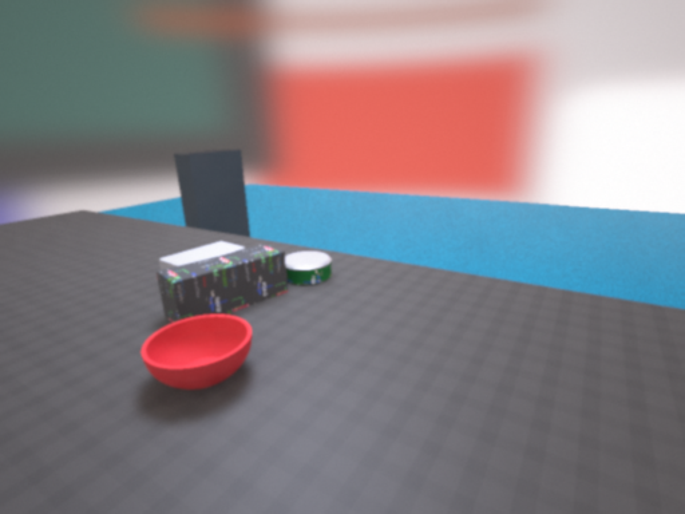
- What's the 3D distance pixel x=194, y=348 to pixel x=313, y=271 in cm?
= 23.5
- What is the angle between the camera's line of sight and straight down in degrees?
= 72
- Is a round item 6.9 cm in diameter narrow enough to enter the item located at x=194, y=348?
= Yes.
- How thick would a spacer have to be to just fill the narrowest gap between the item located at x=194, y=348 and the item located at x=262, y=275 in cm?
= 5.9
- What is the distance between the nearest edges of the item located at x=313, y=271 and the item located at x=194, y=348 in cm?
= 18.8
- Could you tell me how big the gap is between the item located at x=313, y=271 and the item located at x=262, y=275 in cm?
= 1.7
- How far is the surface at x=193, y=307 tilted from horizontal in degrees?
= 90
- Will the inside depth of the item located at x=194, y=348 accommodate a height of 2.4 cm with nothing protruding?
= Yes.
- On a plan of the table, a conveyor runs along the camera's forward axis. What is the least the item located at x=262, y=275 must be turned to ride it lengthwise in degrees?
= 47
